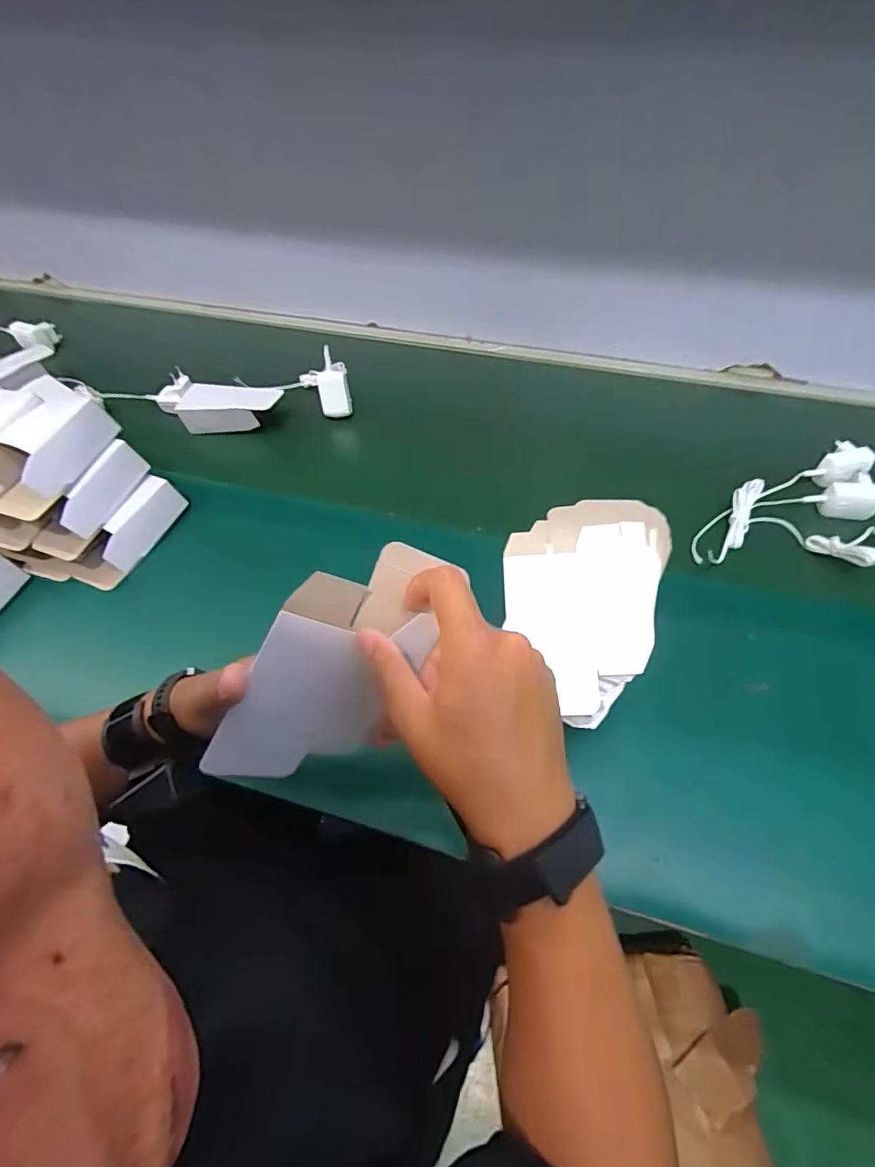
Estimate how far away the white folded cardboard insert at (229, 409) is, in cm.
70.5
